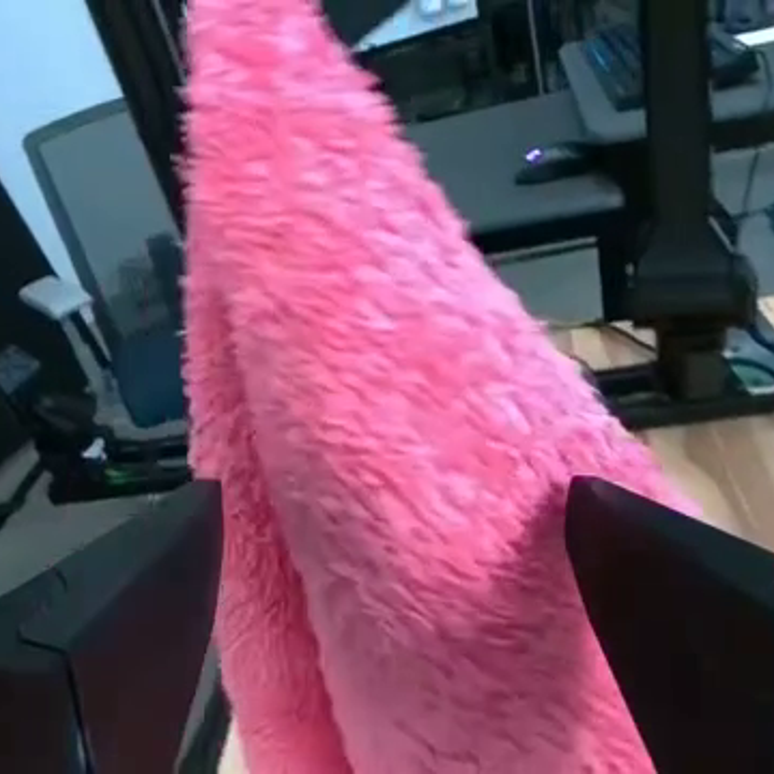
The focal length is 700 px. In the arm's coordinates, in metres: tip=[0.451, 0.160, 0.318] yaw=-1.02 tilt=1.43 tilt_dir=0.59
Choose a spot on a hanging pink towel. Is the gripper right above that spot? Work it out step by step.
Hanging pink towel: at (368, 431)
Where the gripper would land: (401, 507)
Offset right in the picture: about -0.002 m
Offset up in the picture: about 0.003 m
Picture right, in the arm's axes = (cos(yaw), sin(yaw)) = (cos(-1.02), sin(-1.02)) = (0.523, -0.852)
Picture up, in the arm's axes = (-sin(yaw), cos(yaw)) = (0.852, 0.523)
Move = offset right * picture right + offset up * picture up = -0.002 * (0.523, -0.852) + 0.003 * (0.852, 0.523) = (0.002, 0.003) m
New position = tip + move = (0.451, 0.160) + (0.002, 0.003) = (0.453, 0.163) m
Distance to move = sqrt(0.002^2 + 0.003^2) = 0.004 m
Lined up (within 0.02 m)? 0.004 < 0.02, so yes
